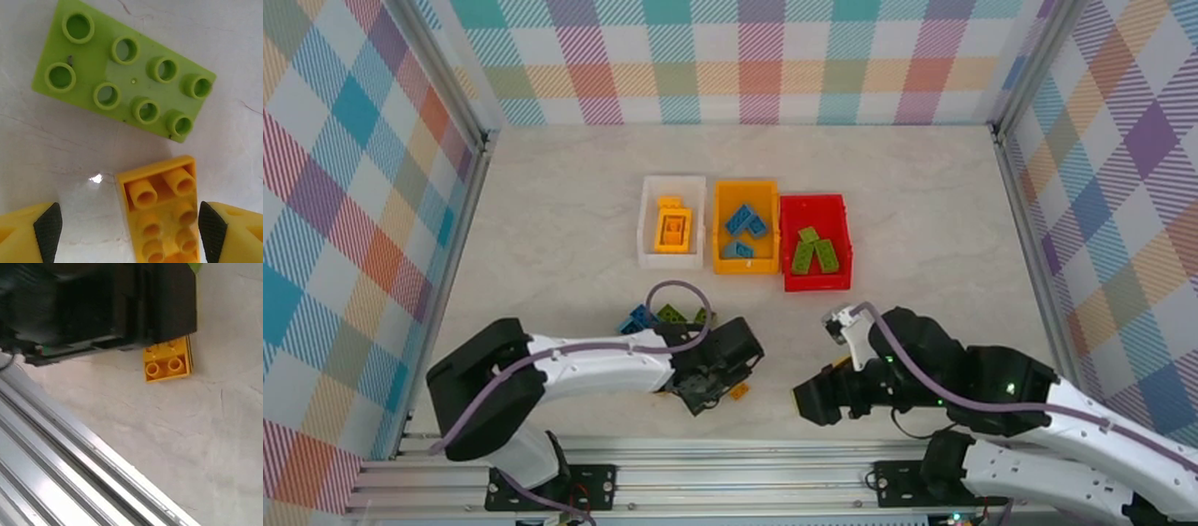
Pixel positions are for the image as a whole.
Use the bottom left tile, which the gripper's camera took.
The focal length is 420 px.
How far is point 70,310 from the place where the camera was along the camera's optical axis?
0.223 m

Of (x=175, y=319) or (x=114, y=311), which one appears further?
(x=175, y=319)

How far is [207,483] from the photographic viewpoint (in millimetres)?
294

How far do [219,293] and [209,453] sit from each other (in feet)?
0.378

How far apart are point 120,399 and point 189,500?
0.090 meters

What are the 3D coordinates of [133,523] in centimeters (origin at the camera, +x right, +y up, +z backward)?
(0.1, -9.3, -30.8)

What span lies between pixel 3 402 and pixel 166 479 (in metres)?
0.166

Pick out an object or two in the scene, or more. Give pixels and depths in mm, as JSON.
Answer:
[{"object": "metal rail", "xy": [76, 495], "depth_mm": 329}]

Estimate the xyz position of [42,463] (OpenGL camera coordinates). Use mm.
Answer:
(-74, -58, -346)

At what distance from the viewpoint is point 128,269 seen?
0.222 m

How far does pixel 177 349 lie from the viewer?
0.301 m

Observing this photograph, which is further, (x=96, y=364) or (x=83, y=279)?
(x=96, y=364)

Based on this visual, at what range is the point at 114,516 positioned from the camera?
1.030ft

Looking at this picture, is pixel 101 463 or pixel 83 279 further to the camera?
pixel 101 463

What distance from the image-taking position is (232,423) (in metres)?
0.297

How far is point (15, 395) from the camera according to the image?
1.219 ft

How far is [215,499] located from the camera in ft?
0.952

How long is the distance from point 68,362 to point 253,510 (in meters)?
0.180
